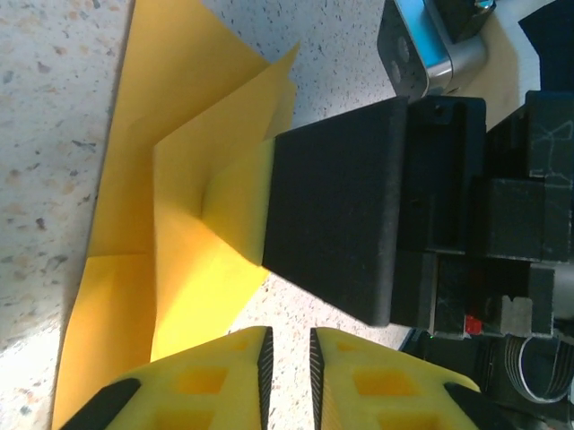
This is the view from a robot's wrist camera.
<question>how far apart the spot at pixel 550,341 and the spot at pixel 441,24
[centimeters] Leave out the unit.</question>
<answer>34.0</answer>
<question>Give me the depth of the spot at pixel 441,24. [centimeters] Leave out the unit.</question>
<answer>12.1</answer>
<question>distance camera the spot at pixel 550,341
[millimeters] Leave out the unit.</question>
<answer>327</answer>
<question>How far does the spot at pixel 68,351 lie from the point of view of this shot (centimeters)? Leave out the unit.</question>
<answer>10.5</answer>
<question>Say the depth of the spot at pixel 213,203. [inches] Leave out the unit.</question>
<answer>4.8</answer>
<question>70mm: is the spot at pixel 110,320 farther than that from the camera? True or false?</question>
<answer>True.</answer>
